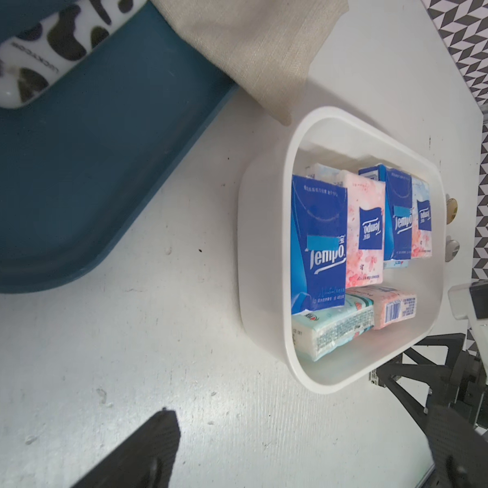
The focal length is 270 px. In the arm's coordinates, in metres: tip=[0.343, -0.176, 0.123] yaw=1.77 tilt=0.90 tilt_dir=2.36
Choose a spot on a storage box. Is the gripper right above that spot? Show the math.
Storage box: at (256, 261)
Spot straight below the gripper: (165, 344)
Gap right in the image ≈ 0.042 m
Gap up in the image ≈ 0.046 m
Image right, in the arm's axes = (cos(yaw), sin(yaw)) = (cos(1.77), sin(1.77)) = (-0.198, 0.980)
Image up, in the arm's axes = (-sin(yaw), cos(yaw)) = (-0.980, -0.198)
Move = gap right × image right + gap up × image up = 0.042 × (-0.198, 0.980) + 0.046 × (-0.980, -0.198) = (-0.053, 0.032) m
Target = tip + move = (0.343, -0.176) + (-0.053, 0.032) = (0.290, -0.144) m
Length of the move = √((-0.053)² + 0.032²) = 0.062 m
Lined up (within 0.02 m)? 0.062 ≥ 0.02, so no
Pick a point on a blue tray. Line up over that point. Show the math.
Blue tray: at (46, 190)
Spot straight below the gripper: (165, 344)
Gap right in the image ≈ -0.054 m
Gap up in the image ≈ 0.078 m
Image right, in the arm's axes = (cos(yaw), sin(yaw)) = (cos(1.77), sin(1.77)) = (-0.198, 0.980)
Image up, in the arm's axes = (-sin(yaw), cos(yaw)) = (-0.980, -0.198)
Move = gap right × image right + gap up × image up = -0.054 × (-0.198, 0.980) + 0.078 × (-0.980, -0.198) = (-0.066, -0.068) m
Target = tip + move = (0.343, -0.176) + (-0.066, -0.068) = (0.277, -0.244) m
Length of the move = √((-0.066)² + (-0.068)²) = 0.095 m
Lined up to begin with (within 0.02 m)? 0.095 ≥ 0.02, so no
